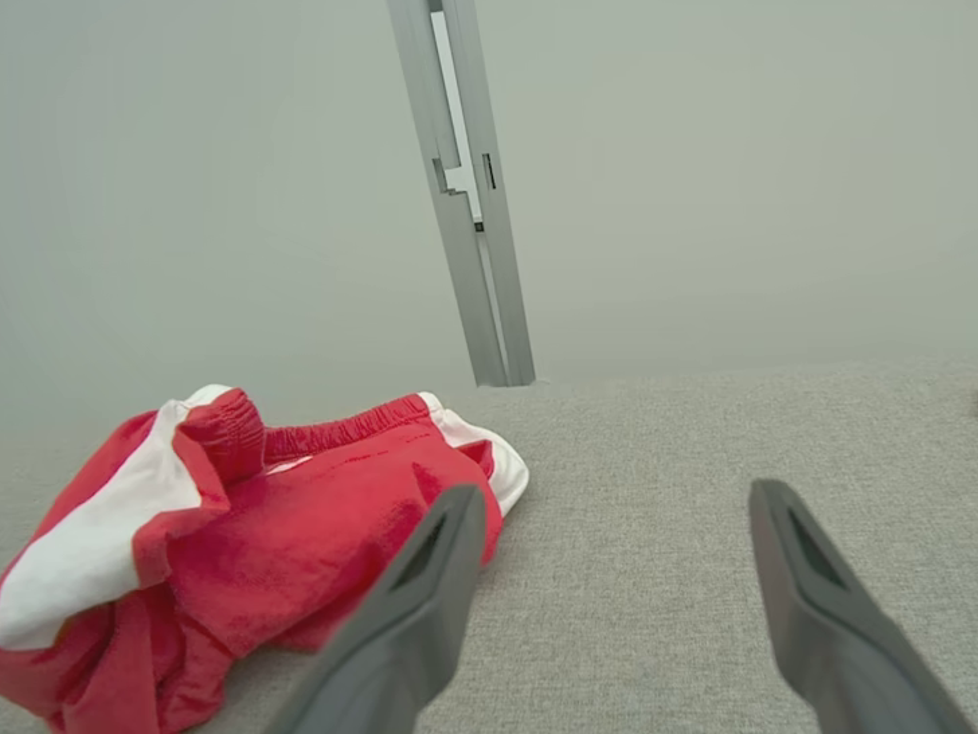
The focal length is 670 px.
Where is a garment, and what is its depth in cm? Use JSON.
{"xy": [219, 537], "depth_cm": 24.0}
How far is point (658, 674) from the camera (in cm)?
24.3
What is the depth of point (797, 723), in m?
0.22
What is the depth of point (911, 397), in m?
0.41
